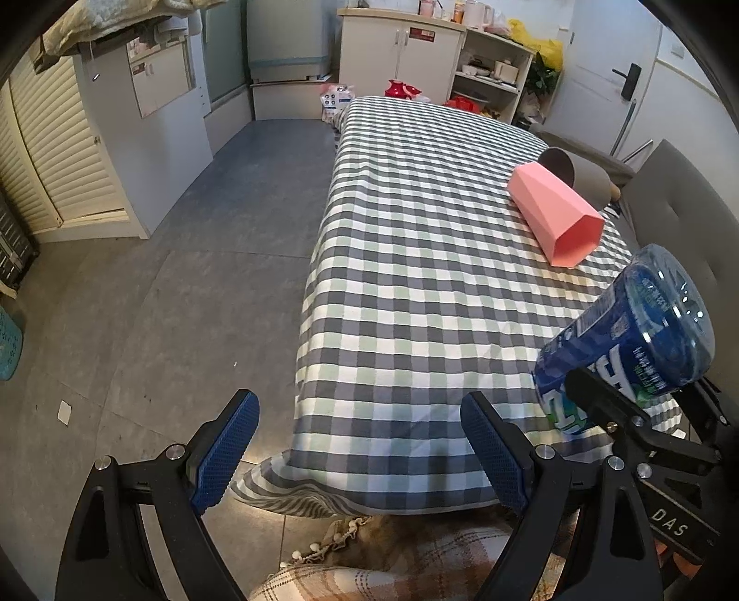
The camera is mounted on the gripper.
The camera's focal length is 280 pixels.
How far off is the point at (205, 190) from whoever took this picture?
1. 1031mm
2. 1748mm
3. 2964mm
1.
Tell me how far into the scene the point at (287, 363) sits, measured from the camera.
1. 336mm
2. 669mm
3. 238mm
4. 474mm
2.
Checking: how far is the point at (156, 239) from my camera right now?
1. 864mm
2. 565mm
1.
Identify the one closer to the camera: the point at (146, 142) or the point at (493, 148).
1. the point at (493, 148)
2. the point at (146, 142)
1.
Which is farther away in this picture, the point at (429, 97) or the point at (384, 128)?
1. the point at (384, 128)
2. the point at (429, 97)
2.
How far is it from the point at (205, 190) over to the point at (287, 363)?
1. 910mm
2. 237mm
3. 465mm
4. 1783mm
1.
